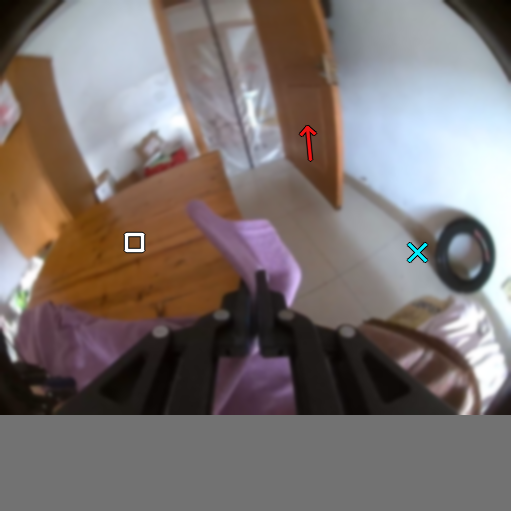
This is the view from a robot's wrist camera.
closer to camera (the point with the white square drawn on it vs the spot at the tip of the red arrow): The point with the white square drawn on it
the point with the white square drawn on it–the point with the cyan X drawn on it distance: 1292mm
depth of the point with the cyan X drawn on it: 829mm
